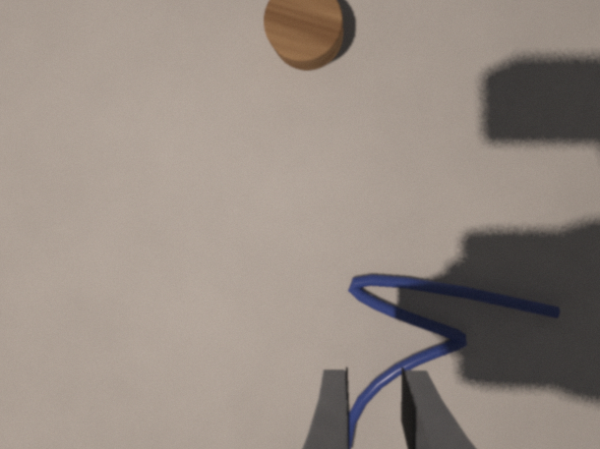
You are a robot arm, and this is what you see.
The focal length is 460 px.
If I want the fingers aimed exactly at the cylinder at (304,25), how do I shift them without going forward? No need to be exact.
To point right at the cylinder at (304,25), I need to shift 1in to the left and 5in up.
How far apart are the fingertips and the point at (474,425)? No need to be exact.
Right now, the point at (474,425) is 5in from the gripper tips.
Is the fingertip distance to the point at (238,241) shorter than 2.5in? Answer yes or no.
no
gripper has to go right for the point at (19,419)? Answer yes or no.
no
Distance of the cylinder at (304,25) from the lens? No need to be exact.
Seen from the camera, the cylinder at (304,25) lies at a depth of 8in.
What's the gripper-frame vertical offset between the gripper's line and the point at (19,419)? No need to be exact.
To line the gripper up with the point at (19,419) in its own frame, it must move 3in down.
